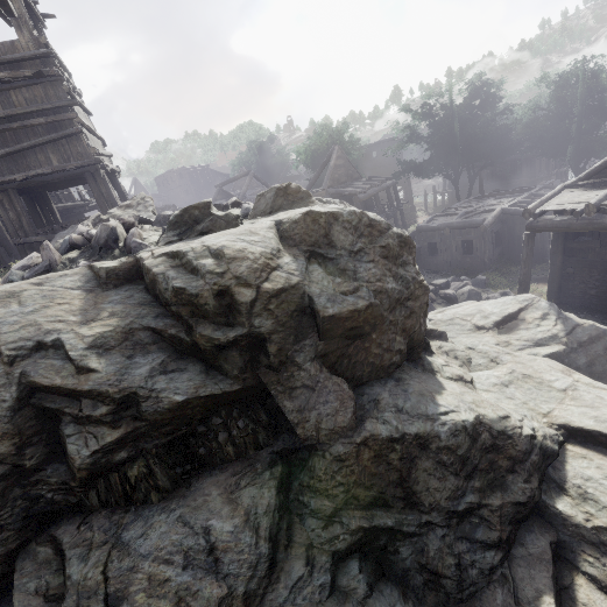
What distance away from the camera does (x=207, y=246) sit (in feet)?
19.9

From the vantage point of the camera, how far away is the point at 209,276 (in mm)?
5620

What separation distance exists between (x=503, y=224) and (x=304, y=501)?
2182 centimetres

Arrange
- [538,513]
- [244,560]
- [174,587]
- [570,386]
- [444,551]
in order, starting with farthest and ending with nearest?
1. [570,386]
2. [538,513]
3. [444,551]
4. [244,560]
5. [174,587]

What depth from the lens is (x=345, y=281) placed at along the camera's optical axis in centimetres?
670

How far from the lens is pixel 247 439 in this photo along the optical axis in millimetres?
6155

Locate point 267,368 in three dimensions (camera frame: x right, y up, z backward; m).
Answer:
(-0.58, -1.08, -6.08)

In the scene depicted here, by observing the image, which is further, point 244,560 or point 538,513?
point 538,513

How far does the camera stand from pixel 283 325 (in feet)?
19.8

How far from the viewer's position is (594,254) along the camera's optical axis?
14140 mm

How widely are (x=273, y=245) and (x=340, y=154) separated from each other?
28.8 metres

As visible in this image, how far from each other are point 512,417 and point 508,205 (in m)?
19.8

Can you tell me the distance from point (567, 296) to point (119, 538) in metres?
17.8

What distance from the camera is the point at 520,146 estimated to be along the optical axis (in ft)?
113

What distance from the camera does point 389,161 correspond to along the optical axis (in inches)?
1962

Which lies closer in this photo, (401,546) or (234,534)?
(234,534)

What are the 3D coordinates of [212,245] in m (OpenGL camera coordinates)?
(-1.42, 0.90, -6.10)

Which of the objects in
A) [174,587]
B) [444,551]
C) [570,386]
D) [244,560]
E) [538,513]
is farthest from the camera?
[570,386]

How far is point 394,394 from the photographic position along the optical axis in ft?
21.8

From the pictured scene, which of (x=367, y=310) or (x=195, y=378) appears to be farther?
(x=367, y=310)

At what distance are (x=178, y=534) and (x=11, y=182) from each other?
46.6 feet

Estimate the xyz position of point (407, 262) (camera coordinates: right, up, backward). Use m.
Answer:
(2.31, 0.89, -8.22)

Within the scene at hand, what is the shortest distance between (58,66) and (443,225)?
19396 millimetres
